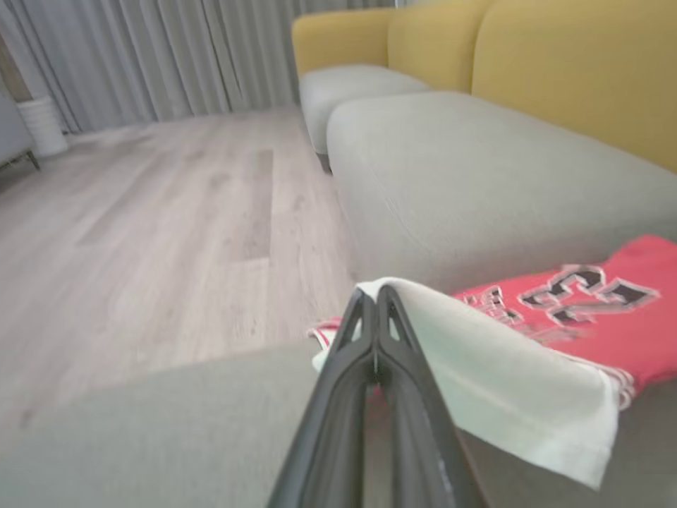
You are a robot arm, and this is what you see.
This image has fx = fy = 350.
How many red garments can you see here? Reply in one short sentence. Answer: There is one red garment.
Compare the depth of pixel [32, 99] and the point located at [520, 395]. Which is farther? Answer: pixel [32, 99]
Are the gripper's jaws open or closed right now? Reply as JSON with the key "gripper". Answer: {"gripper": "closed"}
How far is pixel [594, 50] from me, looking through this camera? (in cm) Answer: 75.6
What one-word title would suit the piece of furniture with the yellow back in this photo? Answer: Sofa
